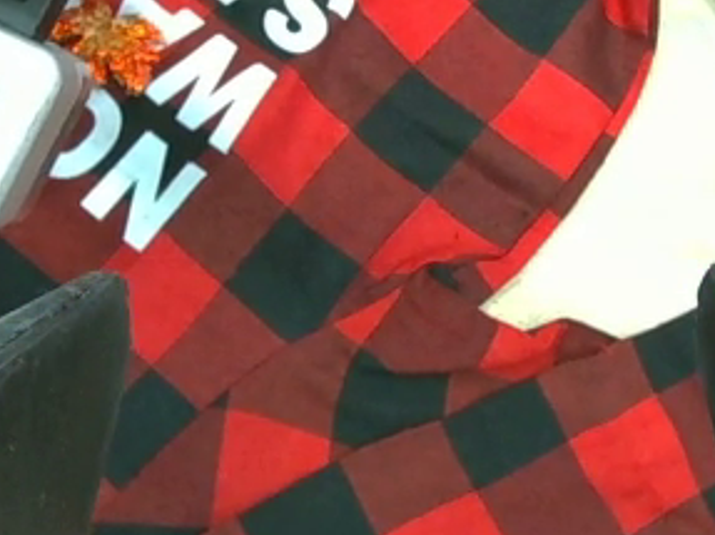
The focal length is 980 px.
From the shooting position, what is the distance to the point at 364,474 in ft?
1.150

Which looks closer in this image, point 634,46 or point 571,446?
point 571,446

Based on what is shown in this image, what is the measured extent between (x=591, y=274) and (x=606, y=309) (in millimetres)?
14

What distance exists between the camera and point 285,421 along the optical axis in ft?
1.157

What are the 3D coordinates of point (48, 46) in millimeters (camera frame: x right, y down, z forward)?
(-63, -45, 199)

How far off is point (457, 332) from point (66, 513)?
242 mm

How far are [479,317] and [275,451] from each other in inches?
3.40

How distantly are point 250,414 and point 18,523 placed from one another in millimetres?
239

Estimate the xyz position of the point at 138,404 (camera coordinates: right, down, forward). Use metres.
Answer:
(-0.075, 0.047, 0.350)

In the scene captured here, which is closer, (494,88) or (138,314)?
(138,314)

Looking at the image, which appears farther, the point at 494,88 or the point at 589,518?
the point at 494,88

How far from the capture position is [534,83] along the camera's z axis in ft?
1.257

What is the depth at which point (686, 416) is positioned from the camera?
1.197ft

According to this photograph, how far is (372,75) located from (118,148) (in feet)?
0.327

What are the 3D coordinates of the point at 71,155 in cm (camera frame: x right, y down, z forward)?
(-10.5, -4.1, 36.3)

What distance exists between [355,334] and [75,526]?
230 millimetres

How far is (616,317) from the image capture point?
1.230 feet

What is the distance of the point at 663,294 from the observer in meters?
0.378

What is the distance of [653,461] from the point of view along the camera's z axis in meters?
0.361

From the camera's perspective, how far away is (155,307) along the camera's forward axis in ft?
1.160

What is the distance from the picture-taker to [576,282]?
14.79 inches
